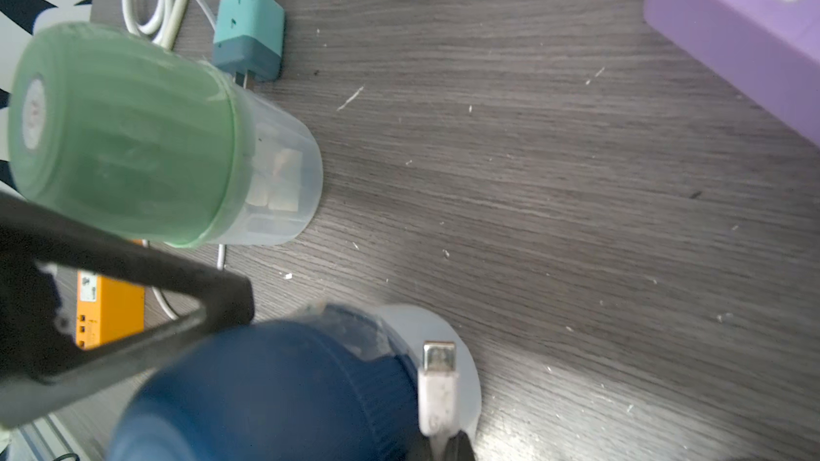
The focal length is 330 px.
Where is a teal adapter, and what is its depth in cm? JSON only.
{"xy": [252, 18], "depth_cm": 20.7}
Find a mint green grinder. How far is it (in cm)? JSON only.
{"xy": [141, 150], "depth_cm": 12.5}
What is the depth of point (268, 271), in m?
0.233
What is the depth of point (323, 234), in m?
0.211
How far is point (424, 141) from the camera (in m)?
0.180
